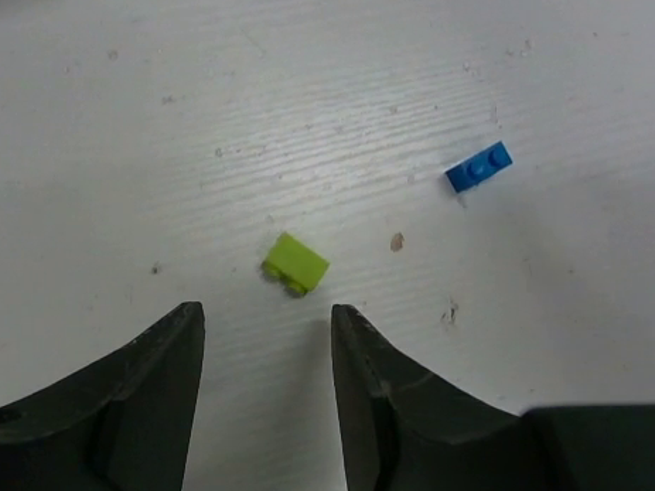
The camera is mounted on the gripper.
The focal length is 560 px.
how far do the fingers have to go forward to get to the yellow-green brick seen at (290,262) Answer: 14 millimeters
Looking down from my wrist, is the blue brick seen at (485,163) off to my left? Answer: nope
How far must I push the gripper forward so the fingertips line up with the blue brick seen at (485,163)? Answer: 42 millimeters
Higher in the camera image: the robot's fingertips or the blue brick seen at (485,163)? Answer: the blue brick seen at (485,163)
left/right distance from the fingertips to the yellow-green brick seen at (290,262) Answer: 4 millimeters right
